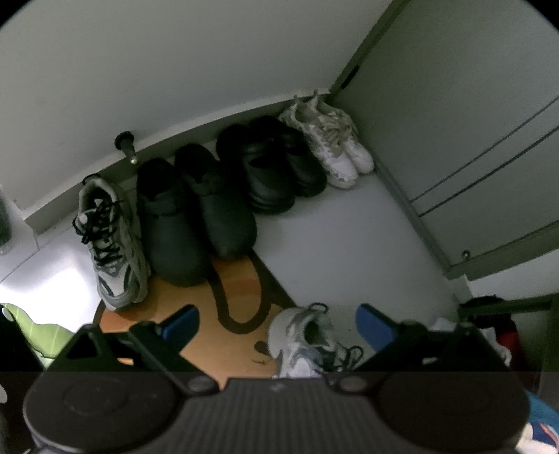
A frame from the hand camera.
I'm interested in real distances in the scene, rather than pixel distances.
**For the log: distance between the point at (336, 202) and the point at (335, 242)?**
11.7cm.

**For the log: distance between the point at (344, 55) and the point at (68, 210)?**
80.2cm.

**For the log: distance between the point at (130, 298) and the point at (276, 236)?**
33.3cm.

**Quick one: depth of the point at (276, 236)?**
57.8cm.

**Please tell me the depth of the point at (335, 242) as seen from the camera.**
63.2cm.

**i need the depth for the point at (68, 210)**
40.7cm.

